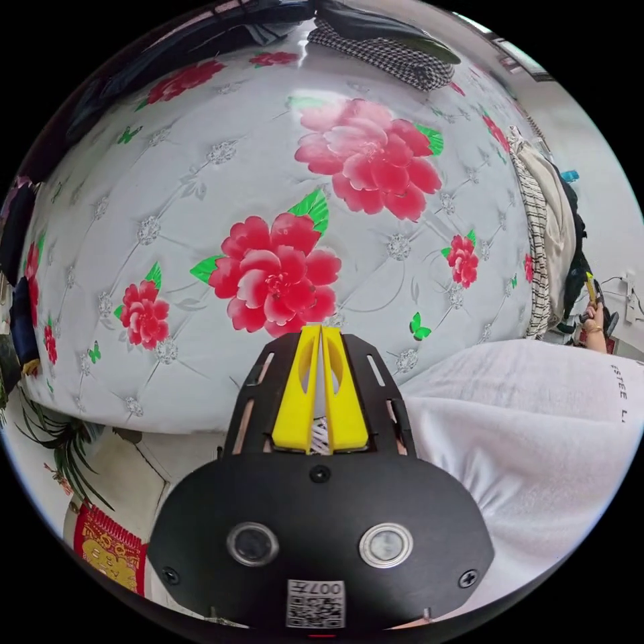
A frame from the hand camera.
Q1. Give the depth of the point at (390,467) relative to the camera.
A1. Roughly 4.7 centimeters.

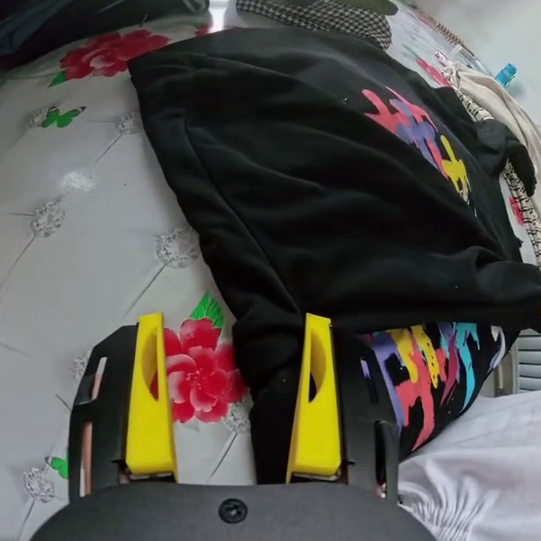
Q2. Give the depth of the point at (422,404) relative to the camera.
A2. Roughly 22.9 centimeters.

